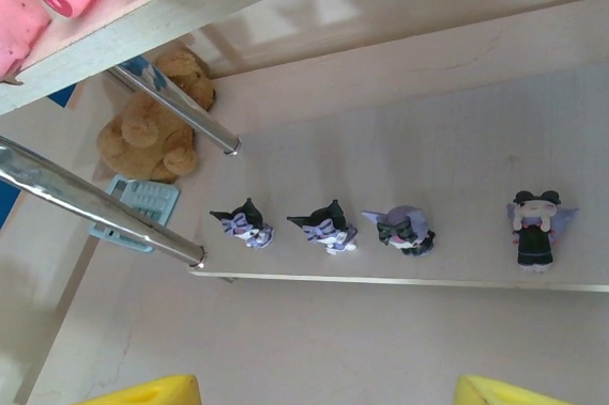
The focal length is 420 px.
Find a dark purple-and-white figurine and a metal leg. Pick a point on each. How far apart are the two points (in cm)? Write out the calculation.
Dark purple-and-white figurine: at (326, 227), depth ≈ 37.2 cm
Metal leg: at (8, 160), depth ≈ 33.9 cm
Difference in the image plane ≈ 26.5 cm
Depth difference = 37.2 − 33.9 = 3.3 cm
Distance = √(difference in the image plane² + depth difference²) = √(26.5² + 3.3²) = 26.7 cm
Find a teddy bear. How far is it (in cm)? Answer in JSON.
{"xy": [146, 143], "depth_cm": 64.1}
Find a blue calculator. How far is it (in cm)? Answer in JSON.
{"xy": [153, 198], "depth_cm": 70.1}
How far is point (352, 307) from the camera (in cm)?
45.7
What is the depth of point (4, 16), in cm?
19.0
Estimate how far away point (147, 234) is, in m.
0.45
